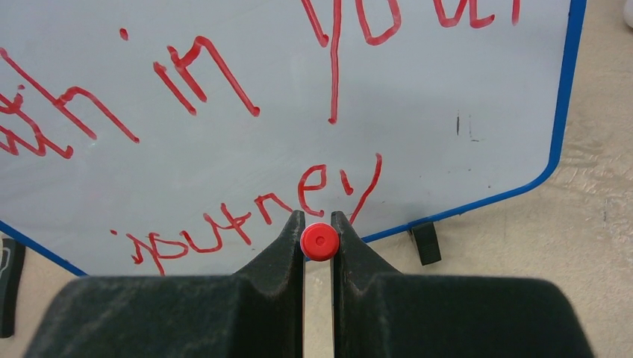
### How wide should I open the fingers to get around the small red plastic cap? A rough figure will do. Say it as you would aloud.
eleven millimetres

